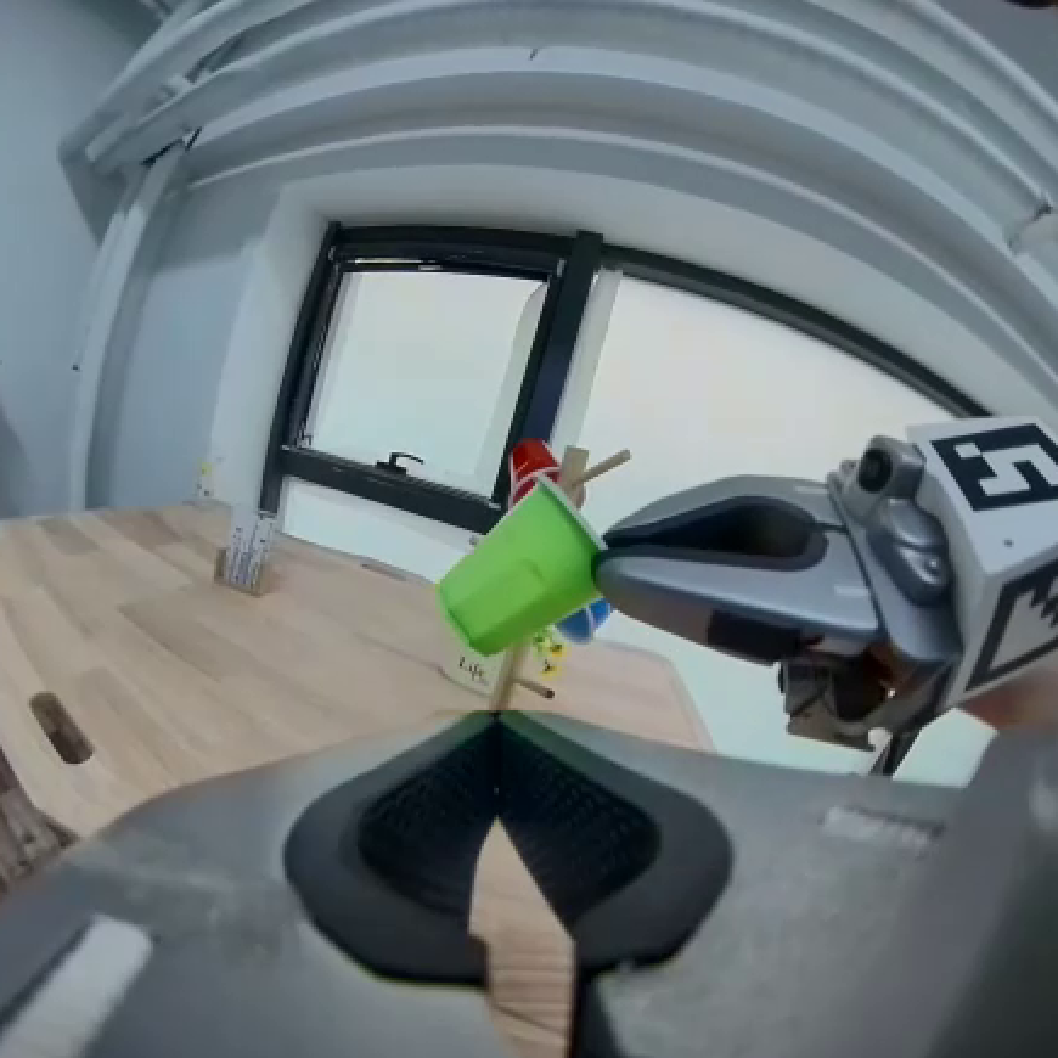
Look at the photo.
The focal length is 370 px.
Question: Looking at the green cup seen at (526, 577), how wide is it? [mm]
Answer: approximately 50 mm

